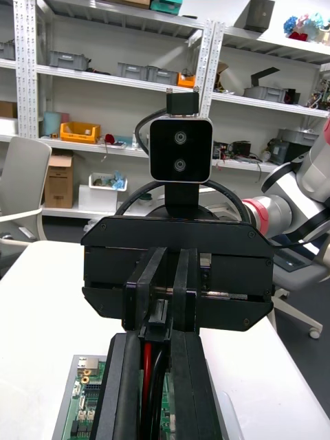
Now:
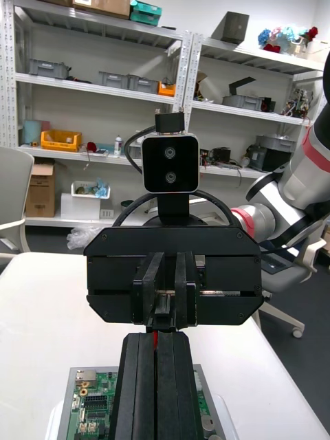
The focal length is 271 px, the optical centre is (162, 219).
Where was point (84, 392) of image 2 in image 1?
[85, 380]
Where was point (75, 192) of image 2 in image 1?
[93, 183]
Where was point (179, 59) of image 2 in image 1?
[199, 49]
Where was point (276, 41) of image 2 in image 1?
[302, 29]
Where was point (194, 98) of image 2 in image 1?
[214, 90]
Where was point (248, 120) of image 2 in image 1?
[270, 113]
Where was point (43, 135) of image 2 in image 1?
[62, 126]
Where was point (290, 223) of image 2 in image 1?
[308, 217]
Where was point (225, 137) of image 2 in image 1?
[246, 130]
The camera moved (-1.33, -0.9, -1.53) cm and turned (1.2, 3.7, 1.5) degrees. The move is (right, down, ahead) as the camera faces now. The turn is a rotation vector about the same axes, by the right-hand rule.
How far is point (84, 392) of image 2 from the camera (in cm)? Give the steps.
Same point in image 1: (85, 380)
Lens distortion: too large to triangulate
Estimated depth ≈ 34.3 cm
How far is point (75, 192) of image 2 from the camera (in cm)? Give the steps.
Same point in image 1: (93, 183)
Lens distortion: small
Corrected for the turn = (93, 183) rotated by (-1.2, -3.7, -1.5) degrees = (73, 190)
Disparity in x = 73 - 75 = -2 px, too small to triangulate
Estimated depth ≈ 261.5 cm
